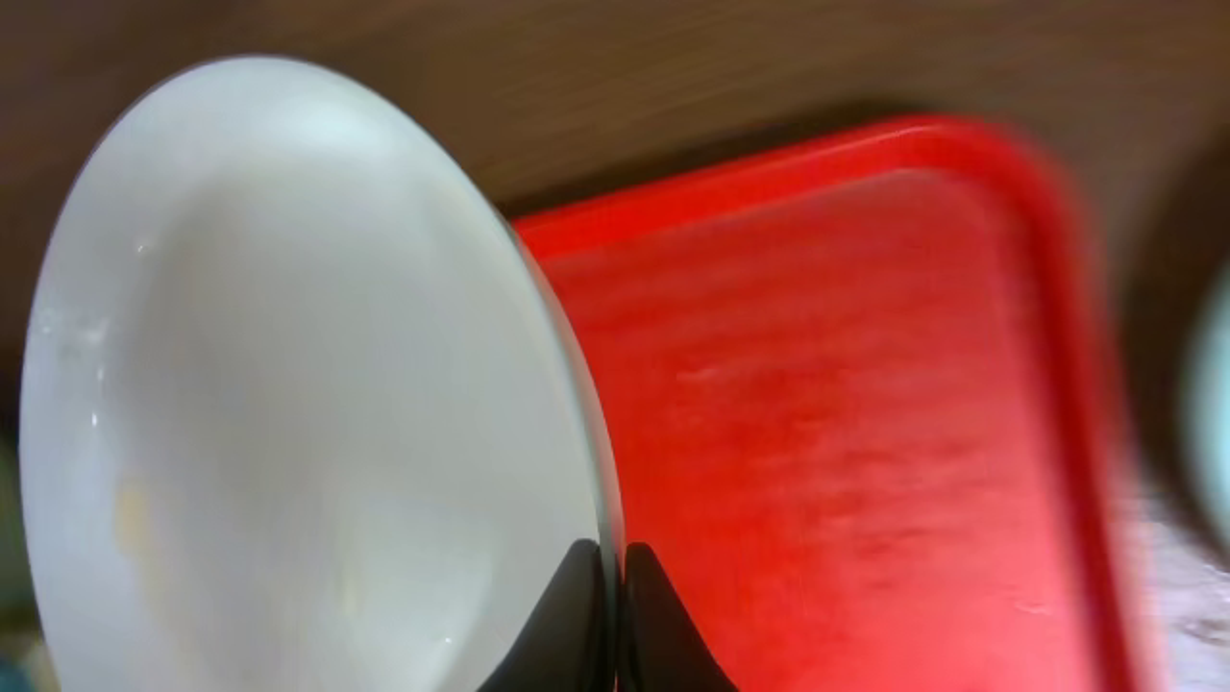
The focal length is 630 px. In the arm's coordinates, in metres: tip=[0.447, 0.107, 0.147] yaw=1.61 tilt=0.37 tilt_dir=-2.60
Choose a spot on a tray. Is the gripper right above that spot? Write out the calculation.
Tray: pixel (846, 423)
Going straight down, the gripper lands at: (683, 394)
Offset right in the image: about 0.062 m
Offset up in the image: about -0.008 m
Image right, in the arm's axes = (cos(yaw), sin(yaw)) = (cos(1.61), sin(1.61)) = (-0.039, 0.999)
Image up, in the arm's axes = (-sin(yaw), cos(yaw)) = (-0.999, -0.039)
Move = offset right * image right + offset up * image up = 0.062 * (-0.039, 0.999) + (-0.008) * (-0.999, -0.039) = (0.006, 0.062) m
Target = tip + move = (0.447, 0.107) + (0.006, 0.062) = (0.453, 0.169) m
Length of the move = sqrt(0.006^2 + 0.062^2) = 0.062 m
Lined up (within 0.02 m)? 0.062 >= 0.02, so no
